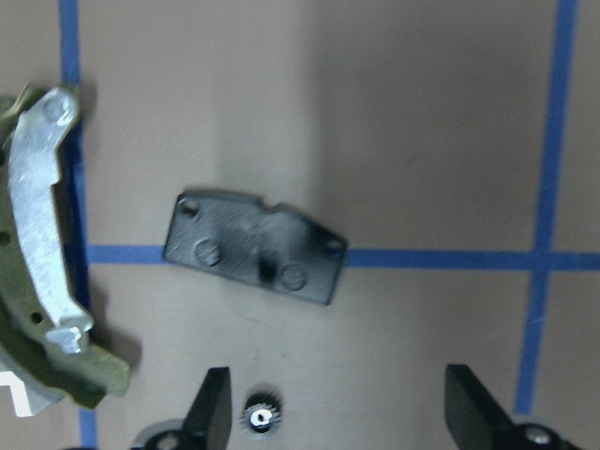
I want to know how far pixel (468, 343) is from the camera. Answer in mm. 234 millimeters.
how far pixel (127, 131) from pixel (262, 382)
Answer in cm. 15.1 centimeters.
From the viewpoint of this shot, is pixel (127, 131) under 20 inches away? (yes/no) Yes.
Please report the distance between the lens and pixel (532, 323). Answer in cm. 23.2 centimeters.
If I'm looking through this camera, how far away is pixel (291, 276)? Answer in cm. 21.9 centimeters.
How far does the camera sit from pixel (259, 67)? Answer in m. 0.213 meters.
